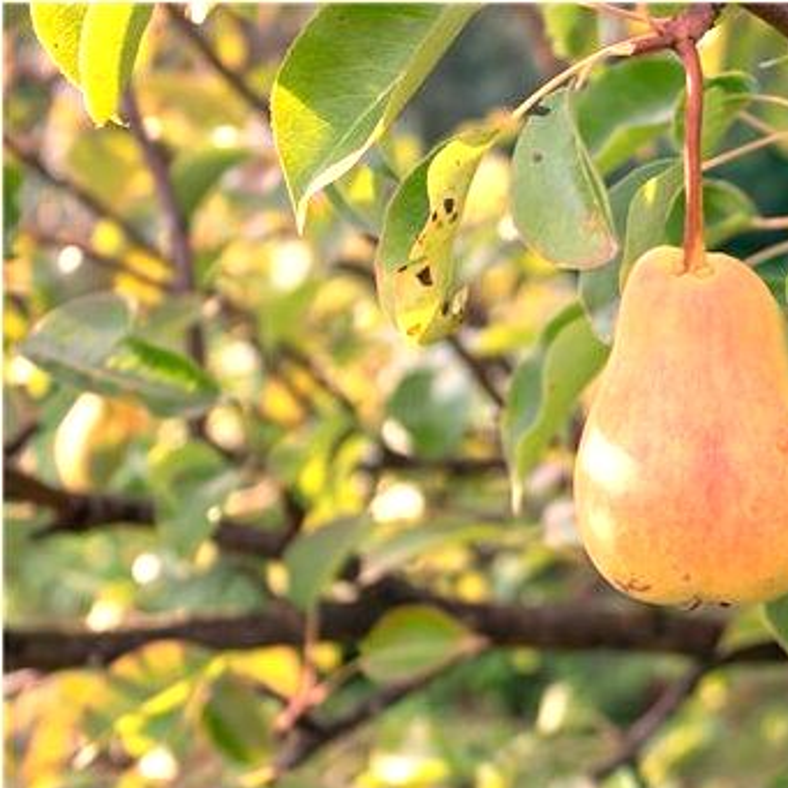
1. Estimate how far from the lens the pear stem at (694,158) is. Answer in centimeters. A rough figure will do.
Depth: 71 cm.
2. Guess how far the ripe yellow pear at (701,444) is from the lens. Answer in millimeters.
Close to 699 mm.
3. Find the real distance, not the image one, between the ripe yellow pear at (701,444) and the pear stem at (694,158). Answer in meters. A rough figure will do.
The distance is about 0.07 m.
